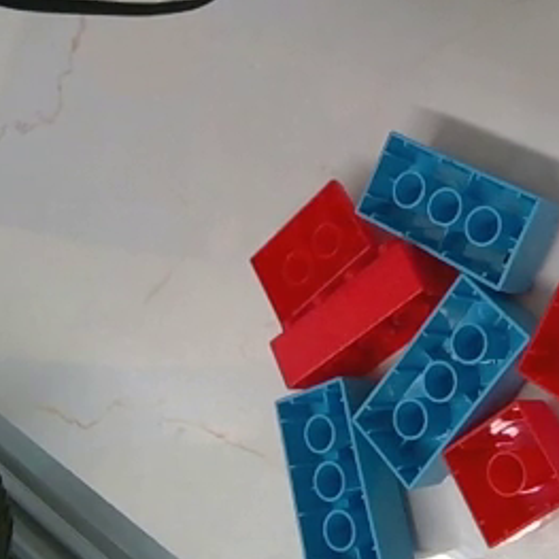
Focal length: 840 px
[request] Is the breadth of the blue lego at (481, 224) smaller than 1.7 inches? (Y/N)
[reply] Y
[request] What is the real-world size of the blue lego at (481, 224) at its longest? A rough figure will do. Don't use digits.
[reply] three inches
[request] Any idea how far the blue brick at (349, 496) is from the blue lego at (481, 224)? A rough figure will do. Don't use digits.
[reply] four inches
